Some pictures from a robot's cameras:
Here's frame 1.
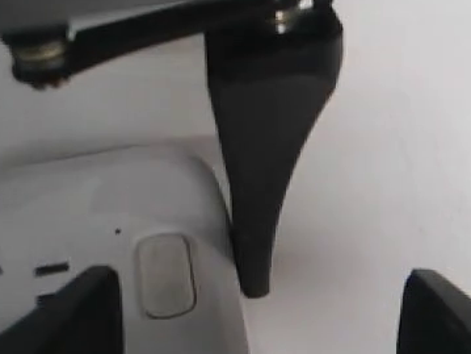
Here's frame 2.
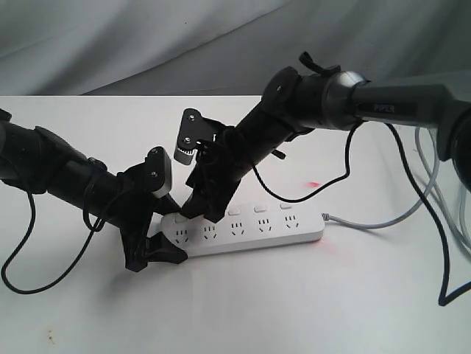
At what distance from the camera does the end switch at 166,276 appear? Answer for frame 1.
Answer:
0.150 m
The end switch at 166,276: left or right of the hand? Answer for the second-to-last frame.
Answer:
left
